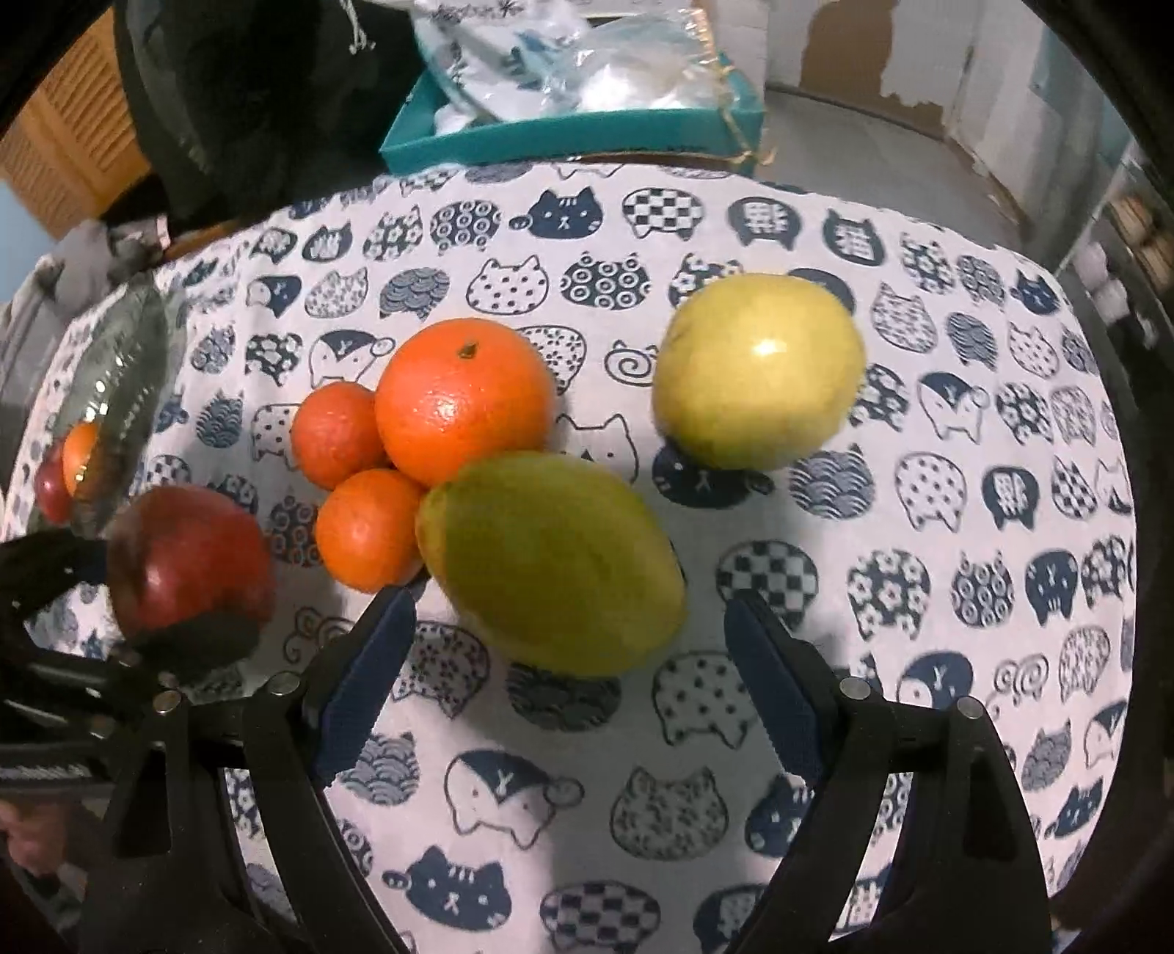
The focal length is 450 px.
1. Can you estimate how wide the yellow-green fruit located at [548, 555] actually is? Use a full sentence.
The real-world width of the yellow-green fruit located at [548, 555] is close to 5.9 cm.
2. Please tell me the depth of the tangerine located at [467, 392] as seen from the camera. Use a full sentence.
The image puts the tangerine located at [467, 392] at a depth of 13.7 cm.
